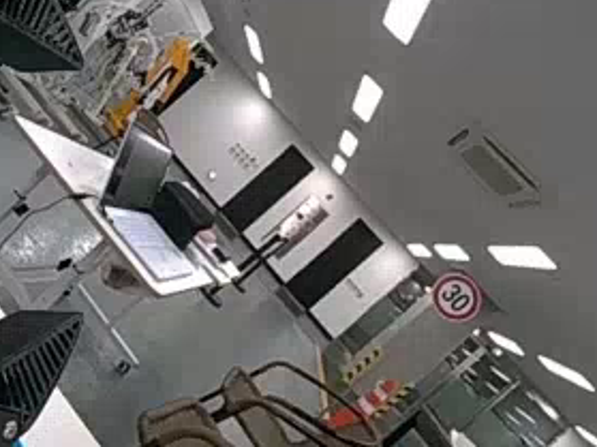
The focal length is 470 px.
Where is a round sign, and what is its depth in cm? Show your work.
Pixel: (456, 291)
Edges: (456, 272), (456, 321)
Size in pixels = 321 - 272 = 49 px
Physical size ≈ 47.1 cm
Depth = focal length · physical size / size in pixels = 470 · 47.1 / 49 = 451.8 cm
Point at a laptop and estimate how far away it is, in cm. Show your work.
Pixel: (146, 155)
Edges: (127, 130), (155, 277)
Size in pixels = √((155 - 127)² + (277 - 130)²) = 150 px
Physical size ≈ 38.1 cm
Depth = focal length · physical size / size in pixels = 470 · 38.1 / 150 = 119.4 cm
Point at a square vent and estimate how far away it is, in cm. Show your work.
Pixel: (495, 167)
Edges: (459, 133), (532, 206)
Size in pixels = √((532 - 459)² + (206 - 133)²) = 103 px
Physical size ≈ 84.1 cm
Depth = focal length · physical size / size in pixels = 470 · 84.1 / 103 = 383.8 cm
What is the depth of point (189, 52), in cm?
637.2
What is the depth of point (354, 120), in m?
6.234
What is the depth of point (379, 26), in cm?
391.2
